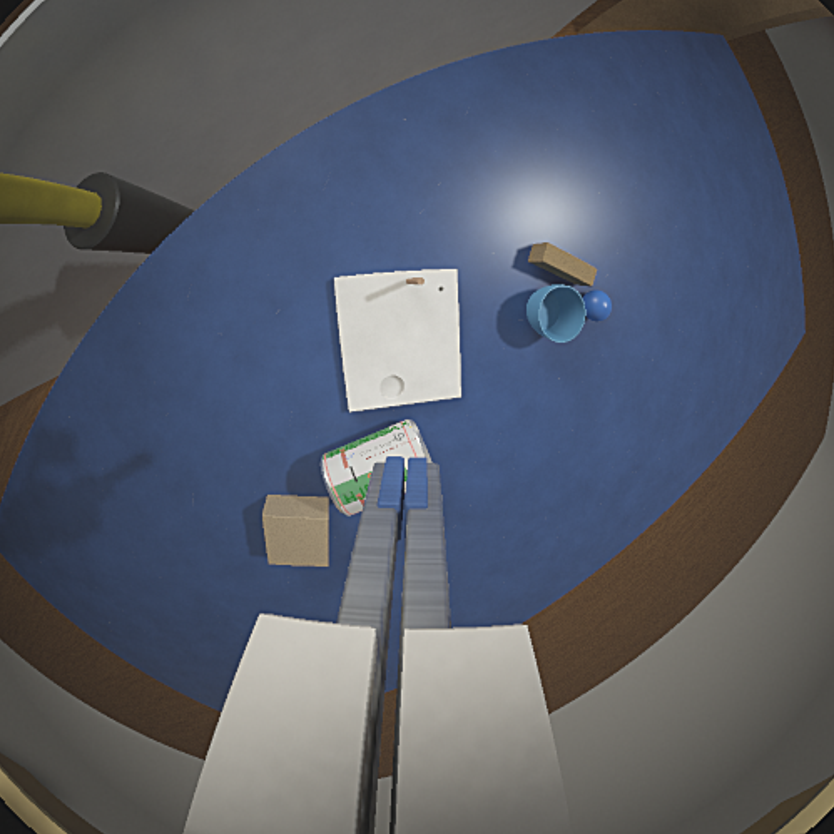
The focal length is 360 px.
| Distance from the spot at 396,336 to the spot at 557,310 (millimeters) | 201 mm |
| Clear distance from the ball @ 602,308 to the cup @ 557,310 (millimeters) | 20 mm |
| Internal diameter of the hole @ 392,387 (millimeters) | 27 mm |
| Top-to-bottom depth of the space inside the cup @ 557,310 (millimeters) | 41 mm |
